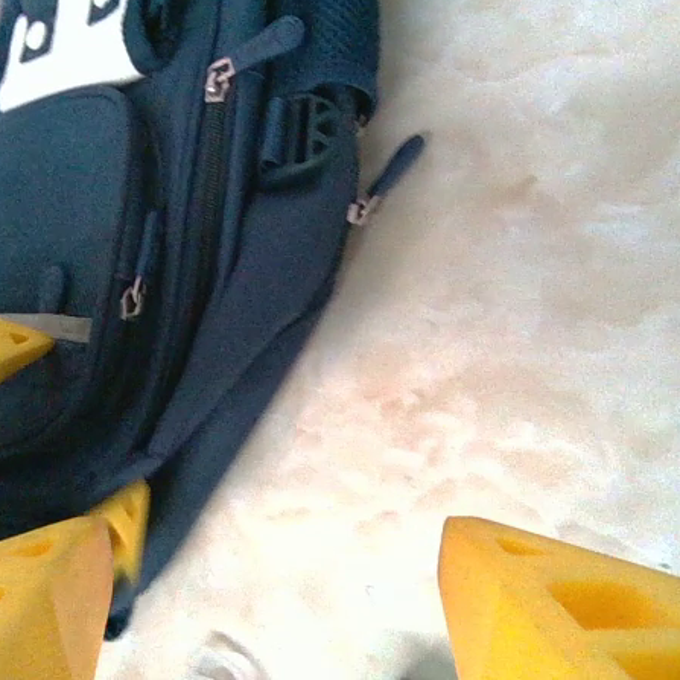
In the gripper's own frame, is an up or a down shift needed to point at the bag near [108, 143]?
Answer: up
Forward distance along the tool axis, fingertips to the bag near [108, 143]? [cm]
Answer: 17.6
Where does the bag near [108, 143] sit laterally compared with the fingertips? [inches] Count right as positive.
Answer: -2.6
